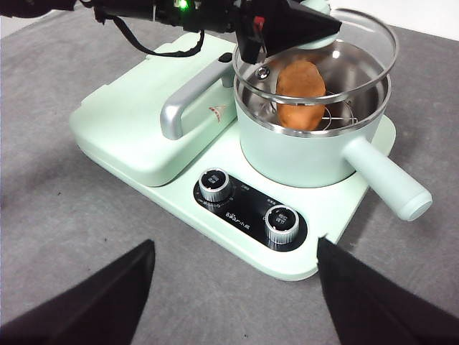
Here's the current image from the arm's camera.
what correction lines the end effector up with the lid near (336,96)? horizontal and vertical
You'd go 9.1cm to the right and 2.9cm up.
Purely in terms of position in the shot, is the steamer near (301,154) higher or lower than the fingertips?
In the shot, the steamer near (301,154) appears higher than the fingertips.
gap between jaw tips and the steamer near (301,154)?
roughly 20.9cm
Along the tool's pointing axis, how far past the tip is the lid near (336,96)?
19.2cm in the pointing direction.
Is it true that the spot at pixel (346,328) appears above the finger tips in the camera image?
No.
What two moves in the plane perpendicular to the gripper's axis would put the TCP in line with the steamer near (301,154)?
Move the gripper 6.5cm to the right and 2.8cm down.
